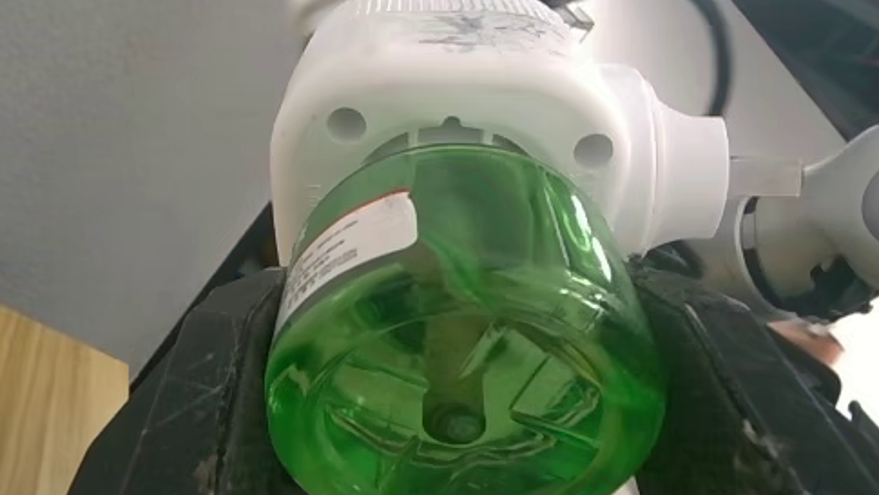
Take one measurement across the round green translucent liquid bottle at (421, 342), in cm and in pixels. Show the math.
Real span ≈ 3.9 cm
Endpoints: (274, 342), (651, 342)
Apparent span = 651 − 274 = 377 px
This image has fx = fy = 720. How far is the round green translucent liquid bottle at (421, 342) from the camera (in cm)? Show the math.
Depth = focal length × real span / apparent span = 720 × 3.9 / 377 = 7.4 cm
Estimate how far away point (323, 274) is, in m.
0.075
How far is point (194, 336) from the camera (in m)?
0.076
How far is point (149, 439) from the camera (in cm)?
6.3
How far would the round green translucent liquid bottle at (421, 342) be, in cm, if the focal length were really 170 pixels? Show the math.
Depth = focal length × real span / apparent span = 170 × 3.9 / 377 = 1.8 cm
